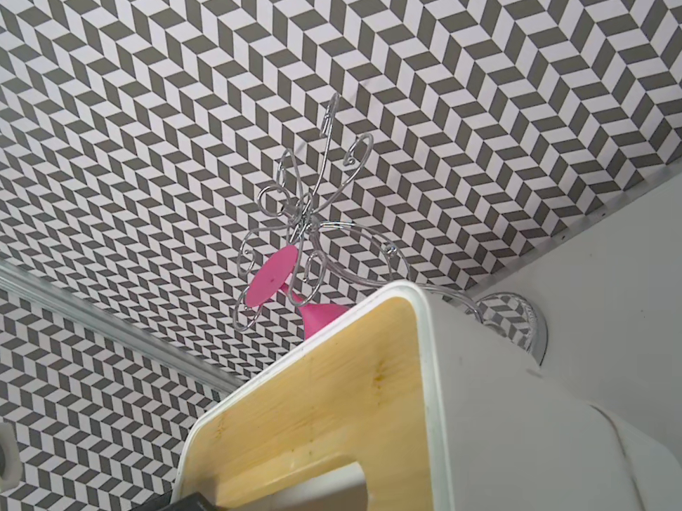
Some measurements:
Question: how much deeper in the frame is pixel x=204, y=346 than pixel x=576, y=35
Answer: 40.5 centimetres

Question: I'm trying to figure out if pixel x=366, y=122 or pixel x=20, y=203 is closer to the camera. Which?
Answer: pixel x=366, y=122

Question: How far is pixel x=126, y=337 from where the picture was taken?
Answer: 87.6 centimetres

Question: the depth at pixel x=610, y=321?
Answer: 53.1 centimetres

